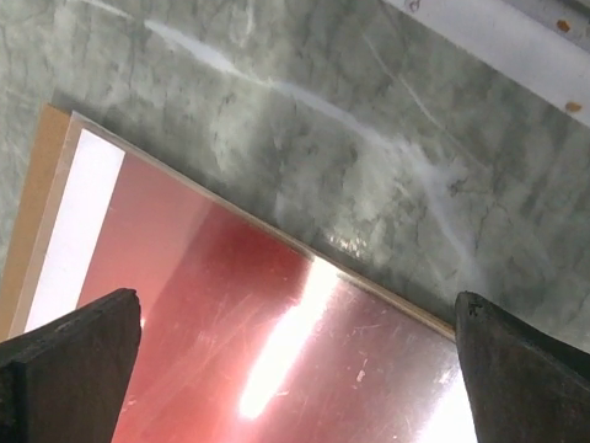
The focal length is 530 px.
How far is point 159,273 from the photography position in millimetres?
179

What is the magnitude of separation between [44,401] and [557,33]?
146 millimetres

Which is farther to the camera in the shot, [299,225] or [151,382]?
[151,382]

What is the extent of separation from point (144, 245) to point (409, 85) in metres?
0.099

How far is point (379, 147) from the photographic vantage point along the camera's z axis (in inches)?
5.82

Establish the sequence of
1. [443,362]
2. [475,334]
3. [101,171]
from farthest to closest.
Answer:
[101,171] → [443,362] → [475,334]

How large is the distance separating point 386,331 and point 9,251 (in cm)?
14.2

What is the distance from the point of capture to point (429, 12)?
14.1cm

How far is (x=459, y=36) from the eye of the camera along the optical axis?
137 millimetres

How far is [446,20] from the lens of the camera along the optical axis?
0.459 feet

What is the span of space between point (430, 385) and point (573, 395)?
3.26 inches

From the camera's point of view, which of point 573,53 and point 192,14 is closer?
point 573,53

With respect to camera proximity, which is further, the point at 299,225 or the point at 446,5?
the point at 299,225

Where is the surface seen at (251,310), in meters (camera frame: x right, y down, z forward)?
(-0.014, 0.029, 0.170)

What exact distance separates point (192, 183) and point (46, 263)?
0.225ft

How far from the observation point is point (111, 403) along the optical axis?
129 millimetres

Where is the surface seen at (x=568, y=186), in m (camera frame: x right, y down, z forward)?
(0.070, -0.009, 0.134)

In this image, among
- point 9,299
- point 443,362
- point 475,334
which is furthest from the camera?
point 9,299

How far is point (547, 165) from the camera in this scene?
5.31 inches

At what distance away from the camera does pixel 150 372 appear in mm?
189

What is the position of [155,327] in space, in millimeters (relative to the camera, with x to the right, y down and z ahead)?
(-48, 37, 184)

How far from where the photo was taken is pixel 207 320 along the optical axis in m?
0.177

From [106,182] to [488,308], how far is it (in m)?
0.125
